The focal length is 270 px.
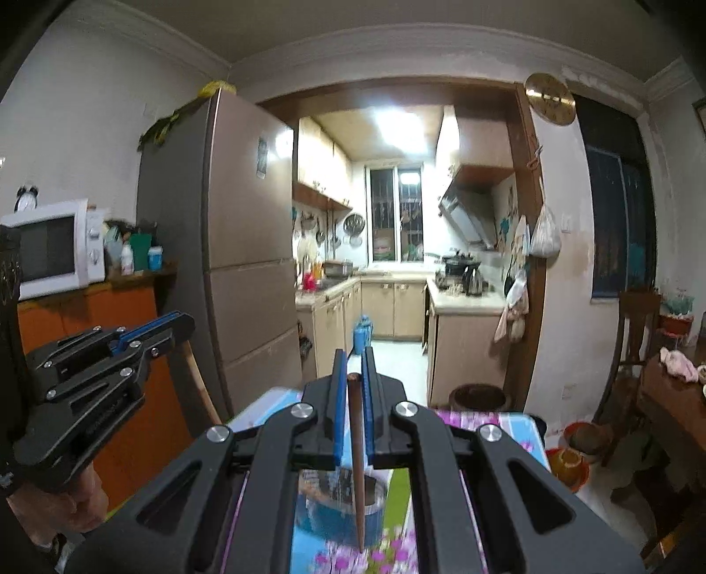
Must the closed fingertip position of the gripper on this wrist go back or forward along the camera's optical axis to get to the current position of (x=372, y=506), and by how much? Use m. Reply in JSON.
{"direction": "forward", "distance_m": 0.125}

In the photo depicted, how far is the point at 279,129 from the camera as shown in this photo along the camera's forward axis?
109.2 cm

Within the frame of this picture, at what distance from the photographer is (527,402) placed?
1.275 meters

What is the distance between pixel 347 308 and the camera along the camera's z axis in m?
2.618

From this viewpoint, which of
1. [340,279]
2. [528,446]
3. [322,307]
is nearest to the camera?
[528,446]

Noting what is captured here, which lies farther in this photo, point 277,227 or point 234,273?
point 277,227

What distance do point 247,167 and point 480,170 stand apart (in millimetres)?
1389

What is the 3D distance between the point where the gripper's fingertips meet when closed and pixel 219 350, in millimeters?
905

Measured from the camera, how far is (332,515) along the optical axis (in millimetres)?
272

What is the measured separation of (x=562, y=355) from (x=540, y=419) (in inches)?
17.31

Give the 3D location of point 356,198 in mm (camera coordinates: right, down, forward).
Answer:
(16, -1236, 3436)

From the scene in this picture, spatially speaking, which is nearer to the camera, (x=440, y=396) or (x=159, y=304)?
(x=159, y=304)

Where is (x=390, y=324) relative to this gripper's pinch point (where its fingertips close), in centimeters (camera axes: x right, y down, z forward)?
(41.6, 34.9, 305.6)

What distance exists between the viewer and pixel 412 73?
112.1 cm

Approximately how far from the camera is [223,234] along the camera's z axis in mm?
864

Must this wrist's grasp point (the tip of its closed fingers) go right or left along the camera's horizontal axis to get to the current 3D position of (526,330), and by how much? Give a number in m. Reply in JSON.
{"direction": "right", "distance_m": 0.957}

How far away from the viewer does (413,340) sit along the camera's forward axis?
10.315 feet

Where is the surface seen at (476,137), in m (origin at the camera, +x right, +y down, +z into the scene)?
(0.754, -0.959, 1.365)

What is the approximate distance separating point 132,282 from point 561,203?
76.91 inches

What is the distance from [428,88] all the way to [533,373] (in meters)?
1.714

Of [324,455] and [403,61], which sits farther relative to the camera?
[403,61]

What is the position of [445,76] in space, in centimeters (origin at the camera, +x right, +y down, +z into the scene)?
(50.3, -119.6, 108.1)

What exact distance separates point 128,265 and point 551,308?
1885mm

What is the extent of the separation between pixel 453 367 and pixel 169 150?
77.74 inches

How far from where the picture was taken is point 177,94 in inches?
39.42

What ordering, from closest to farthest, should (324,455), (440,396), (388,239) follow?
(324,455), (440,396), (388,239)

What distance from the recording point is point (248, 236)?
3.282ft
